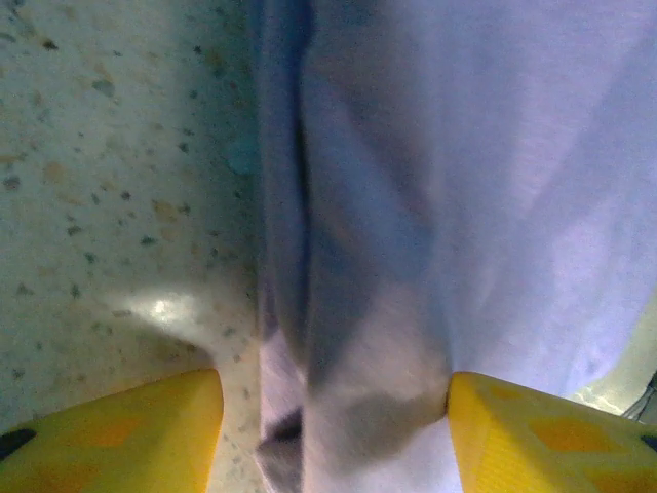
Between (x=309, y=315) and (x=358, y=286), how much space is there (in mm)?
12

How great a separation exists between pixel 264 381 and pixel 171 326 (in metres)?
0.028

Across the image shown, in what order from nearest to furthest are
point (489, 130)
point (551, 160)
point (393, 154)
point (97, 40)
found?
1. point (97, 40)
2. point (393, 154)
3. point (489, 130)
4. point (551, 160)

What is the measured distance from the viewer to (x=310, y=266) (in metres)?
0.081

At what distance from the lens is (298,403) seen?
98 mm

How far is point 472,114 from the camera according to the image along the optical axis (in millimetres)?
95

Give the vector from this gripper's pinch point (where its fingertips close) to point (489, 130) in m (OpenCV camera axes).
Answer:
(0.039, -0.063, 0.008)

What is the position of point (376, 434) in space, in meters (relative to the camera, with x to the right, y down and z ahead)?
(0.010, 0.041, 0.086)

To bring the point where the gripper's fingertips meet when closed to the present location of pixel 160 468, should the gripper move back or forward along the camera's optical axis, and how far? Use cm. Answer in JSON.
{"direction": "back", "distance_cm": 2.9}

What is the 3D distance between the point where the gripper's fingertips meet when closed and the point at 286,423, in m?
0.018

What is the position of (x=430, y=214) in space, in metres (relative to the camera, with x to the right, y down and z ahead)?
(0.022, -0.007, 0.087)

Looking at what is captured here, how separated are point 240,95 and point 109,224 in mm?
33

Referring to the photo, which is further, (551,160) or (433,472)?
(551,160)

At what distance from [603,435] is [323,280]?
5.3 cm

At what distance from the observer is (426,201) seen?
0.085 metres

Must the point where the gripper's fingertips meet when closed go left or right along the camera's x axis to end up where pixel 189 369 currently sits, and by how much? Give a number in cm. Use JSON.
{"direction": "left", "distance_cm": 3.3}

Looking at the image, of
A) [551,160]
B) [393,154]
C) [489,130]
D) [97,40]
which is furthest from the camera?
[551,160]

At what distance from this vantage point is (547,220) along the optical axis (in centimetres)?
13.3

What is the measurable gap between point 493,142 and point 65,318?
10.3cm

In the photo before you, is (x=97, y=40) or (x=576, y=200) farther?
(x=576, y=200)

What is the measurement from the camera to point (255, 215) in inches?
3.35

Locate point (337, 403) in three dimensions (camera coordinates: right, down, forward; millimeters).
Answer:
(2, 33, 83)

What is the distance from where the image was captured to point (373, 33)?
7.0 centimetres

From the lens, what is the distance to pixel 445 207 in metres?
0.096

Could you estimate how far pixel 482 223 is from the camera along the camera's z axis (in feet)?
0.361

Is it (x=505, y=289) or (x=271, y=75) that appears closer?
(x=271, y=75)

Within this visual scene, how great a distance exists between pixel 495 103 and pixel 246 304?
7.8 cm
